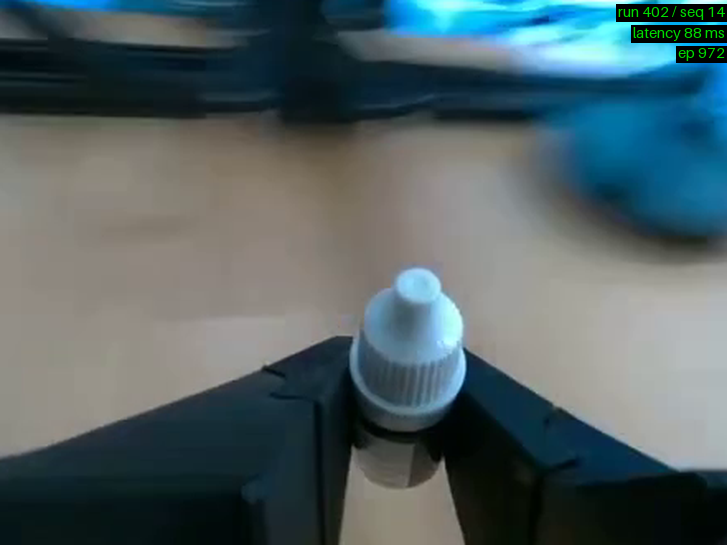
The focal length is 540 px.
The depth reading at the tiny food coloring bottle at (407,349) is 7.7 cm.
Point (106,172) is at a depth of 29.6 cm.
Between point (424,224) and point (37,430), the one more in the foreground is point (37,430).
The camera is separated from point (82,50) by 35.1 cm.
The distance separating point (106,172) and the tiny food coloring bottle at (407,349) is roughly 27.5 cm.
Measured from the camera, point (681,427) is 21.9 cm away.
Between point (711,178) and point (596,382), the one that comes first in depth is point (596,382).
